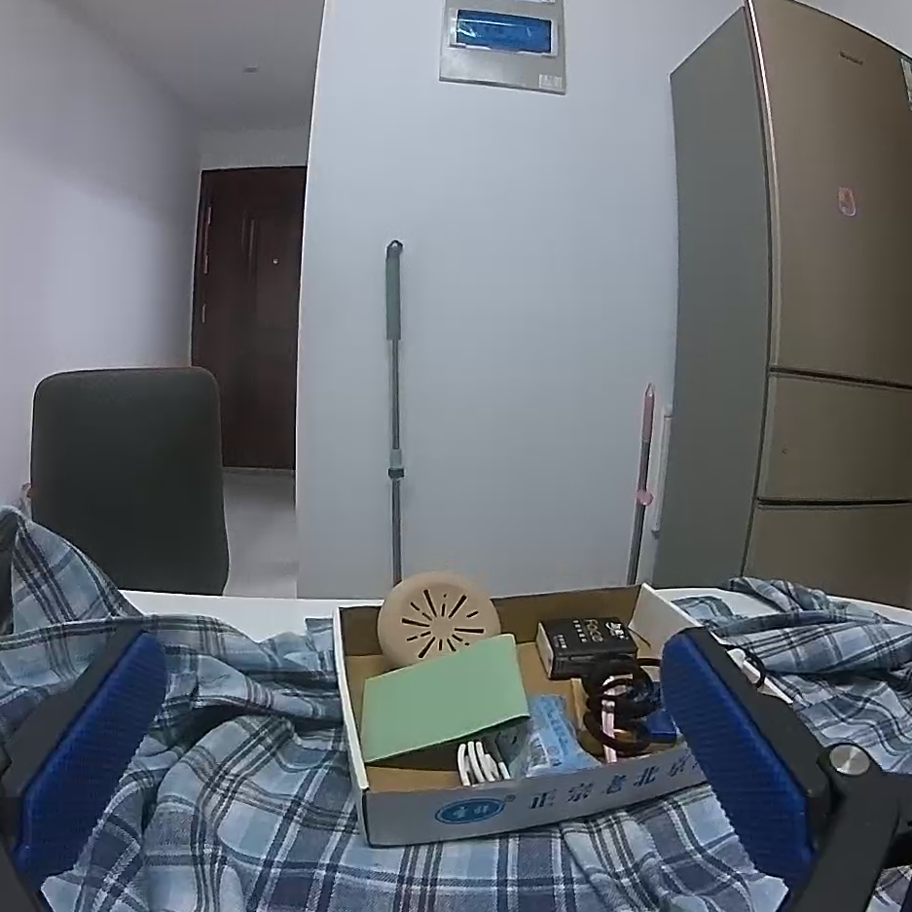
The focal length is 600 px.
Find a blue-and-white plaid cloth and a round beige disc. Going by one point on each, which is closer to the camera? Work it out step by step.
Blue-and-white plaid cloth: at (228, 900), depth ≈ 17.2 cm
Round beige disc: at (433, 615), depth ≈ 38.8 cm
Depths: 17.2 < 38.8
Answer: blue-and-white plaid cloth
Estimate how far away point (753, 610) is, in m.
0.50
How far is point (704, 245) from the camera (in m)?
1.22
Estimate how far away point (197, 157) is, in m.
3.68
